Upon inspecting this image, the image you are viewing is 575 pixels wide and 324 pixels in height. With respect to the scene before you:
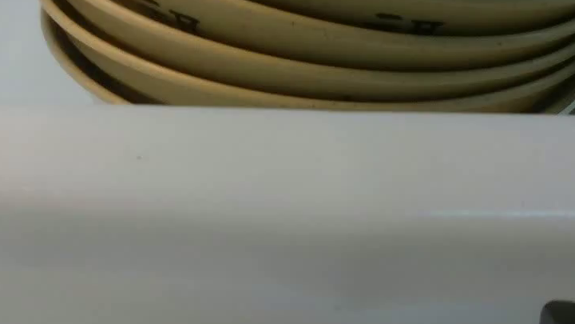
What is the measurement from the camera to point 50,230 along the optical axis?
119mm

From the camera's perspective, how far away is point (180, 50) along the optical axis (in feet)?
0.69

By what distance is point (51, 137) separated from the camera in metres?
0.12

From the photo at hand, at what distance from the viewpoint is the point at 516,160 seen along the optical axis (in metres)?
0.12

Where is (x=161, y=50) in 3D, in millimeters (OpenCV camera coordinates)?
(-37, -33, 216)

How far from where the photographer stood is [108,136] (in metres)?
0.12

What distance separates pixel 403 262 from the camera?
11.8cm

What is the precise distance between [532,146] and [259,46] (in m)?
0.10

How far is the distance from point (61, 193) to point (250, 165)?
0.03 metres

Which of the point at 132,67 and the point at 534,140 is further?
the point at 132,67

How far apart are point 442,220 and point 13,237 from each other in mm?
70

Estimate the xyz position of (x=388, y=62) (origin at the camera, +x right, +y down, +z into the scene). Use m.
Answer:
(0.029, -0.028, 0.204)

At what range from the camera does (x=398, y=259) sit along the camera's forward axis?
11.8cm

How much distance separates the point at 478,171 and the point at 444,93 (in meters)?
0.10

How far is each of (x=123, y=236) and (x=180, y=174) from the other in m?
0.01

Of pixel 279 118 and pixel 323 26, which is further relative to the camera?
pixel 323 26

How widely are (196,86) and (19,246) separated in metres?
0.10

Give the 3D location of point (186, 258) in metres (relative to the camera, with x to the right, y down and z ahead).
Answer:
(-0.017, 0.016, 0.120)

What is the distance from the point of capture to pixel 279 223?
0.375 ft

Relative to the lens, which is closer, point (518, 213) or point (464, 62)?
point (518, 213)

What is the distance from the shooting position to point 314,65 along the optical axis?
203 mm
